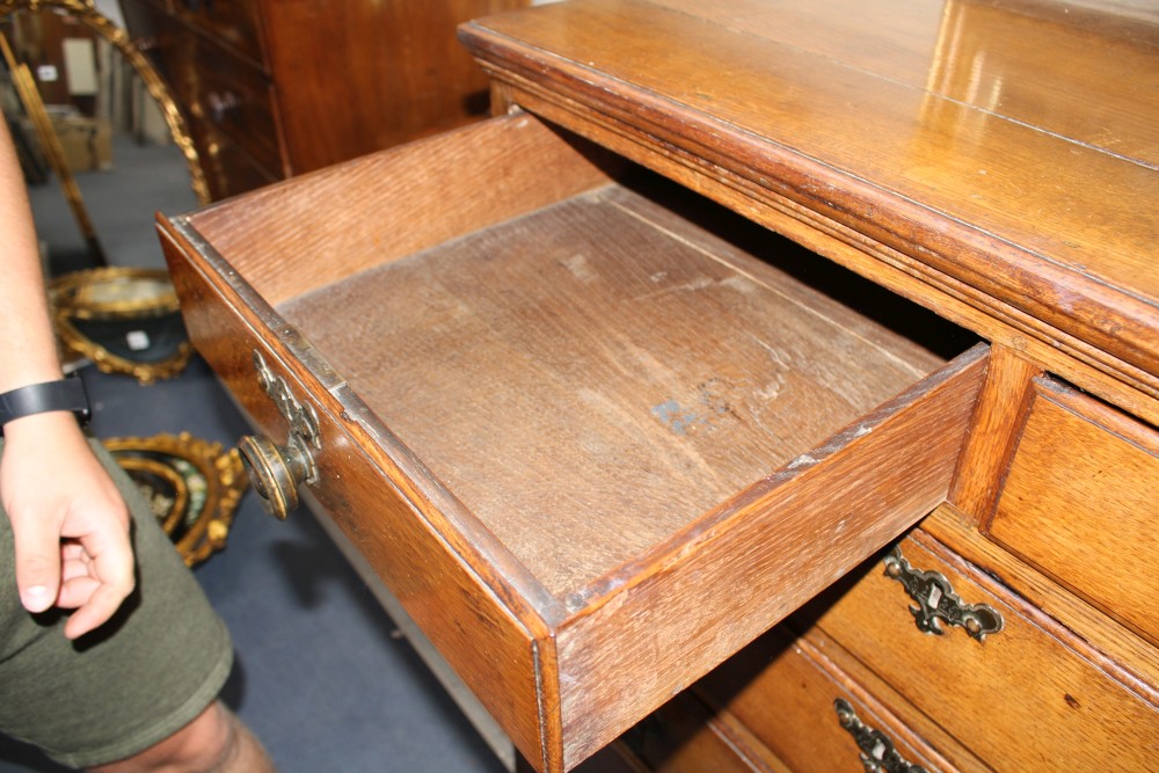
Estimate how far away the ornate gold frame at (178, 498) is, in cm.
146.0
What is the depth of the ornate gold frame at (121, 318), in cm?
170.6
